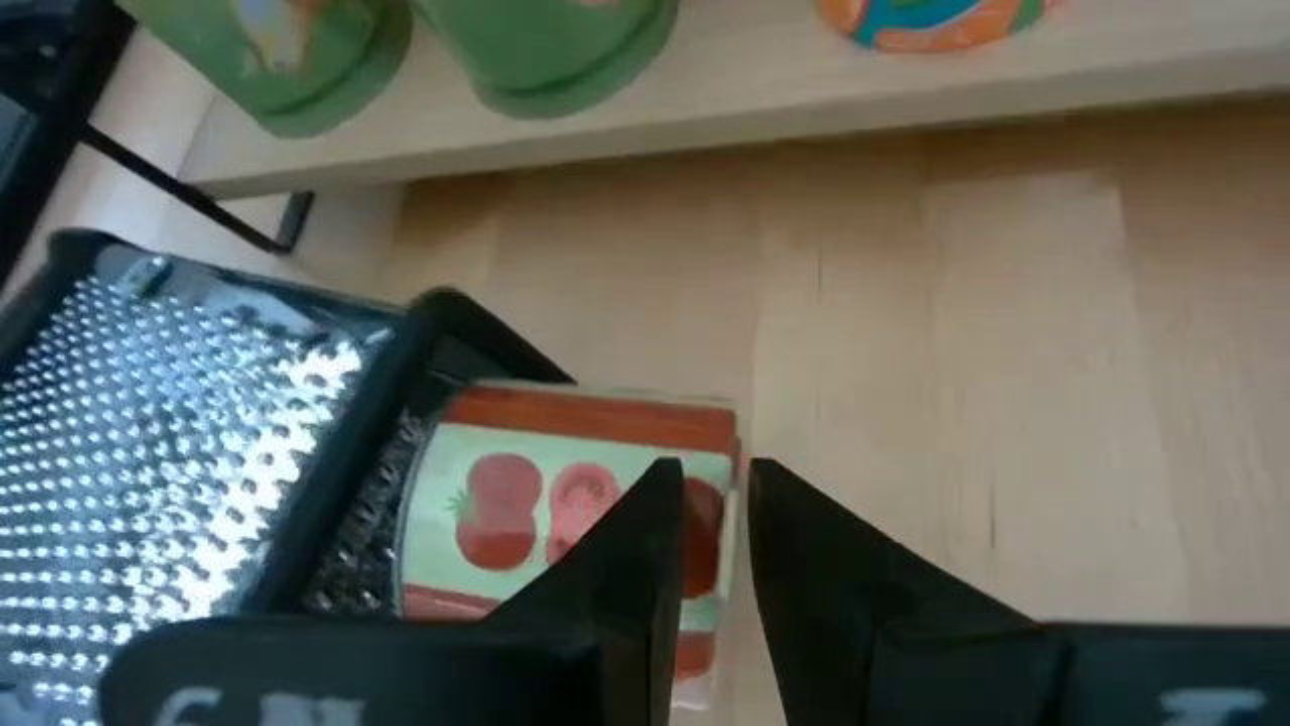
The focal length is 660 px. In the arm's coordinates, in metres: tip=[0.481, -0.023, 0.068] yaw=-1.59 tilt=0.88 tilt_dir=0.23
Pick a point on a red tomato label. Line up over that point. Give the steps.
Red tomato label: at (575, 513)
Spot straight below the gripper: (714, 487)
Gap right in the image ~ -0.024 m
Gap up in the image ~ -0.002 m
Image right, in the arm's axes = (cos(yaw), sin(yaw)) = (cos(-1.59), sin(-1.59)) = (-0.019, -1.000)
Image up, in the arm's axes = (-sin(yaw), cos(yaw)) = (1.000, -0.019)
Move = gap right * image right + gap up * image up = -0.024 * (-0.019, -1.000) + (-0.002) * (1.000, -0.019) = (-0.002, 0.024) m
Target = tip + move = (0.481, -0.023) + (-0.002, 0.024) = (0.479, 0.001) m
Distance to move = sqrt((-0.002)**2 + 0.024**2) = 0.024 m
Lined up before moving (within 0.02 m)? 0.024 >= 0.02, so no
